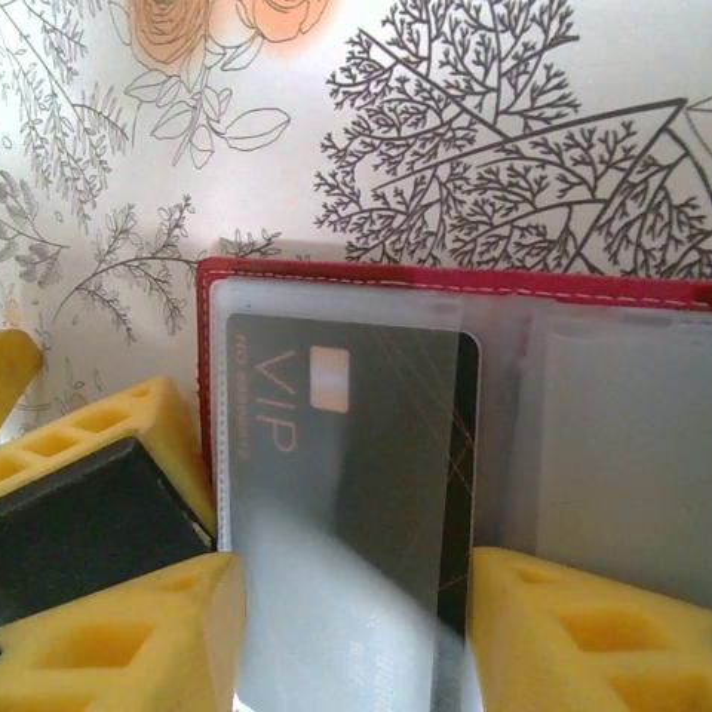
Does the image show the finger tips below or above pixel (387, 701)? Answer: Above
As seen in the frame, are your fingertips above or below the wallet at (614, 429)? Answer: Below
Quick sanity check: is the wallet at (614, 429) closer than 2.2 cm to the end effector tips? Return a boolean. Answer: False
